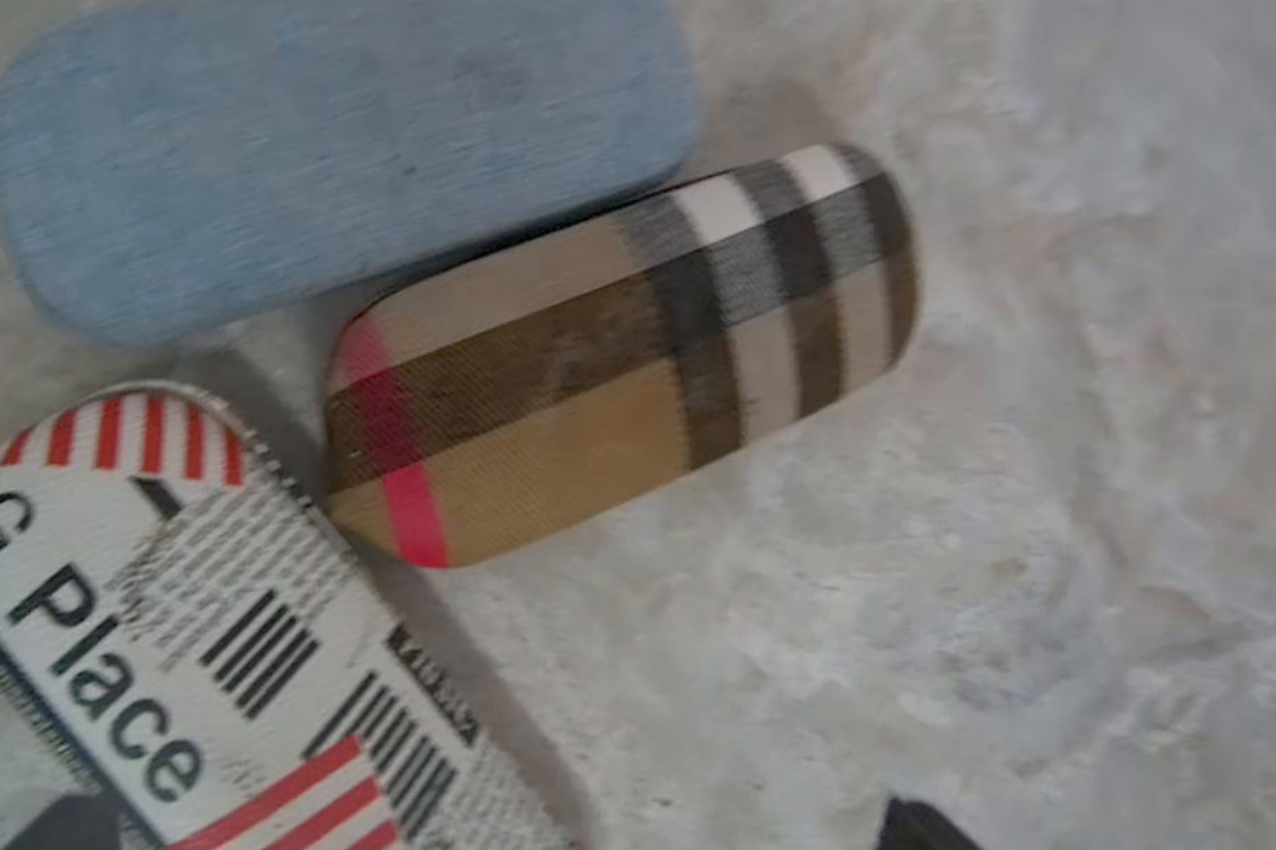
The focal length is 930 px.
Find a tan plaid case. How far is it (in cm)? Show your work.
Position in the image: (620, 359)
Endpoints: (570, 226), (663, 484)
Size in pixels = √((663 - 570)² + (484 - 226)²) = 274 px
Real size ≈ 5.8 cm
Distance = focal length × real size / size in pixels = 930 × 5.8 / 274 = 19.7 cm
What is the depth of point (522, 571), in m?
0.220
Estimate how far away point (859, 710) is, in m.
0.245
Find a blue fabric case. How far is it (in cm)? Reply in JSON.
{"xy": [350, 139], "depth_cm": 19.0}
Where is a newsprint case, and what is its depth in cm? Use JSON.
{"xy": [278, 718], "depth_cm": 16.6}
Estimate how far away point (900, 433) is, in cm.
26.5
